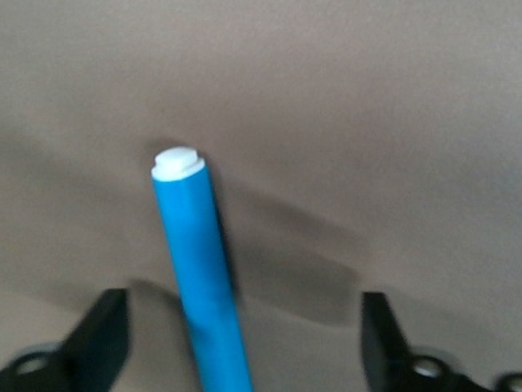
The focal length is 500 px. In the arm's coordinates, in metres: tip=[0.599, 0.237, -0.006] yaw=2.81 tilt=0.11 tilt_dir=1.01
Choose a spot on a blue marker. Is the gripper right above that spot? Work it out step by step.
Blue marker: pixel (181, 174)
Where the gripper would land: (249, 311)
Gap right in the image ≈ -0.016 m
Gap up in the image ≈ 0.053 m
Image right, in the arm's axes = (cos(yaw), sin(yaw)) = (cos(2.81), sin(2.81)) = (-0.946, 0.326)
Image up, in the arm's axes = (-sin(yaw), cos(yaw)) = (-0.326, -0.946)
Move = gap right · image right + gap up · image up = -0.016 · (-0.946, 0.326) + 0.053 · (-0.326, -0.946) = (-0.002, -0.055) m
Goal = tip + move = (0.599, 0.237) + (-0.002, -0.055) = (0.597, 0.182) m
Length of the move = √((-0.002)² + (-0.055)²) = 0.055 m
Lined up (within 0.02 m)? 0.055 ≥ 0.02, so no
